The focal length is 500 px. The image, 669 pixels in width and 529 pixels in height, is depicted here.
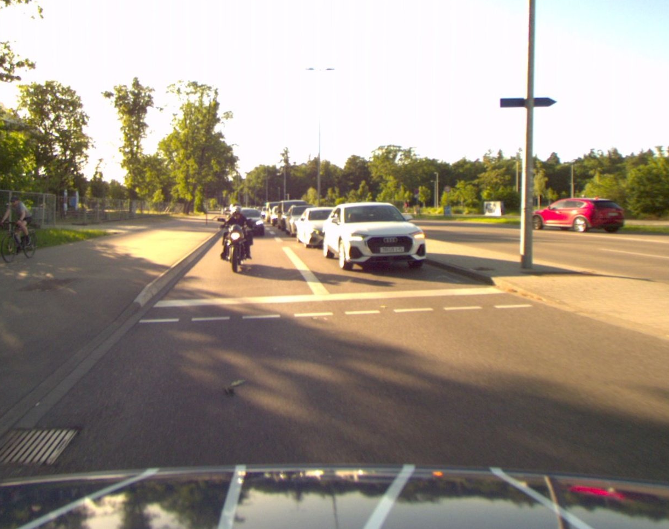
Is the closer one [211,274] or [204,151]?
[211,274]

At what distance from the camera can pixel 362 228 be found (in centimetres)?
1167

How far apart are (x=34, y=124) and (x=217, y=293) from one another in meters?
69.6

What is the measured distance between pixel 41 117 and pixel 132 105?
14.8 meters

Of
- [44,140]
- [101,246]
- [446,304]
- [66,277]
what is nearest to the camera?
[446,304]

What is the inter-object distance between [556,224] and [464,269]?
1783cm

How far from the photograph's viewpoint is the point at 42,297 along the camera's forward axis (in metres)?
7.80

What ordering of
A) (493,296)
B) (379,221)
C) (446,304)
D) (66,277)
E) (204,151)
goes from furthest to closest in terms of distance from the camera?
(204,151) > (379,221) > (66,277) > (493,296) > (446,304)

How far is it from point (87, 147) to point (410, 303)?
76073mm

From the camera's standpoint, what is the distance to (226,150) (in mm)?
73381

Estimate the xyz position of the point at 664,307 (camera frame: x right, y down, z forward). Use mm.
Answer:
(4484, 542, 8120)

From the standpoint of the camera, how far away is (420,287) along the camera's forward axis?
32.0 feet

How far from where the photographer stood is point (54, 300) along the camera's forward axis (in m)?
7.64

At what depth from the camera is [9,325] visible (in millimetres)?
6258

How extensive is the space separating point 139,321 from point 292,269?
561 cm

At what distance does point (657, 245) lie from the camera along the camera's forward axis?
61.7 feet

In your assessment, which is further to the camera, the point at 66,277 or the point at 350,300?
the point at 66,277

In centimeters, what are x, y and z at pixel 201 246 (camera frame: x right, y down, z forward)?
(-508, -65, 1796)

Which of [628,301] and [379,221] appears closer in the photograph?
[628,301]

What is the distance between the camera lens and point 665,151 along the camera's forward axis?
36323mm

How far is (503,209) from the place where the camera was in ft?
175

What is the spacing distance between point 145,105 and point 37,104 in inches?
603

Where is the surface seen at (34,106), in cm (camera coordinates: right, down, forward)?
(-3889, -2025, 5666)
